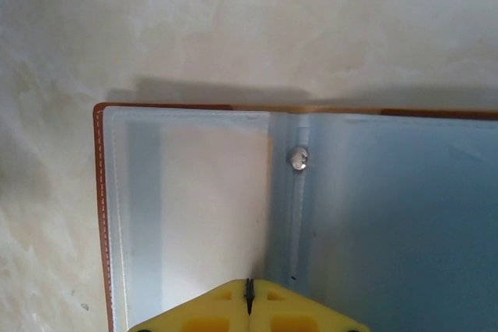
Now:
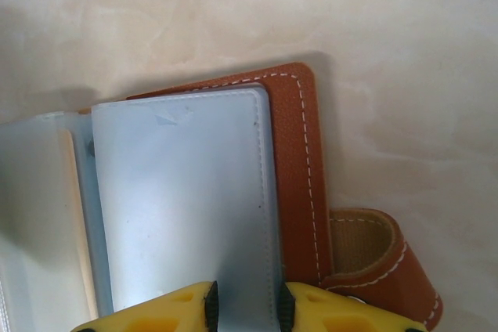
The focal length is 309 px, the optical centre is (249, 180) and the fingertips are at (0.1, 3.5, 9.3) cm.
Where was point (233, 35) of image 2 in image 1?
[421, 44]
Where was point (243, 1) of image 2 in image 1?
[442, 4]
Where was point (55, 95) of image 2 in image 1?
[172, 91]
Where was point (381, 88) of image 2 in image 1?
out of view
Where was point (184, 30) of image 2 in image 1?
[352, 33]
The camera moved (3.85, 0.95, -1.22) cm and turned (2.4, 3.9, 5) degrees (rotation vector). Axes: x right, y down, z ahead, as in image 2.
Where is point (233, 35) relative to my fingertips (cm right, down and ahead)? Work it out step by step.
Same point in image 1: (421, 44)
Lens distortion: small
Without the rotation = (421, 44) rotated by (-2.4, -3.9, -5) degrees = (381, 51)
Disparity in x = 381 − 233 = 148 px
Pixels from centre = 381 − 249 = 132 px
Depth = (focal length × move right − pixels from centre × move ahead) ÷ disparity = (309 × 3.85 − 132 × (-1.22)) ÷ 148 = (1189.65 − (-161.04)) ÷ 148 = 1350.69 ÷ 148 = 9.1 cm
Right of the camera = (x − centre x) × depth ÷ focal length = (233 − 249) × 9.1 ÷ 309 = -0.5 cm
Down from the camera = (y − centre y) × depth ÷ focal length = (35 − 180) × 9.1 ÷ 309 = -4.3 cm
Offset = (right, down, depth) − fingertips = (-0.5, -4.3, 9.1) − (0.1, 3.5, 9.3) = (-0.6, -7.8, -0.2) cm
Between the fingers? no
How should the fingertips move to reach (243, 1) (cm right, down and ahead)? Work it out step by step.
Same point in image 1: (442, 4)
Lens distortion: small
Without the rotation = (442, 4) rotated by (-2.4, -3.9, -5) degrees = (396, 13)
Disparity in x = 396 − 243 = 153 px
Pixels from centre = 396 − 249 = 147 px
Depth = (focal length × move right − pixels from centre × move ahead) ÷ disparity = (309 × 3.85 − 147 × (-1.22)) ÷ 153 = (1189.65 − (-179.34)) ÷ 153 = 1368.99 ÷ 153 = 8.9 cm
Right of the camera = (x − centre x) × depth ÷ focal length = (243 − 249) × 8.9 ÷ 309 = -0.2 cm
Down from the camera = (y − centre y) × depth ÷ focal length = (1 − 180) × 8.9 ÷ 309 = -5.2 cm
Offset = (right, down, depth) − fingertips = (-0.2, -5.2, 8.9) − (0.1, 3.5, 9.3) = (-0.3, -8.7, -0.4) cm
Between the fingers? no
